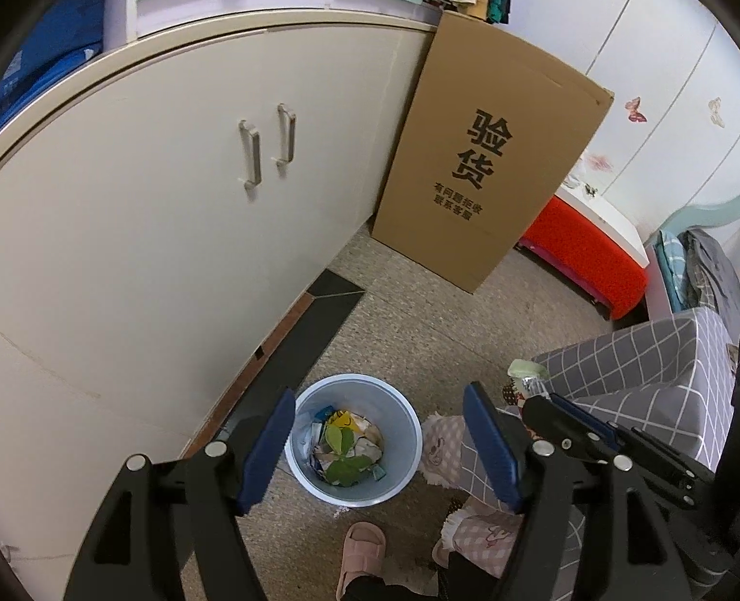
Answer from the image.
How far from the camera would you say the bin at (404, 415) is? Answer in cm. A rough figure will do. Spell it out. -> Fifty-three centimetres.
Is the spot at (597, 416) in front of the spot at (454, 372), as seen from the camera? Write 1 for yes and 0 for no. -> 1
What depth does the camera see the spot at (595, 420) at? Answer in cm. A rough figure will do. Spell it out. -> Twelve centimetres.
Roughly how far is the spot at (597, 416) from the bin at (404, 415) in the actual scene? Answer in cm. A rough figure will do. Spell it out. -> Thirty-eight centimetres.
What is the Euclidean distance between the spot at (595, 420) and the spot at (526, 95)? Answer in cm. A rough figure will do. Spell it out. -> Sixty-nine centimetres.
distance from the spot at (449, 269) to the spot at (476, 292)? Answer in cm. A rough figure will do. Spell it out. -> Fifteen centimetres.
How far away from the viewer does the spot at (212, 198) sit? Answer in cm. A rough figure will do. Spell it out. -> Thirty-two centimetres.
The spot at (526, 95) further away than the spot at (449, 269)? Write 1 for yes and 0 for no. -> 0
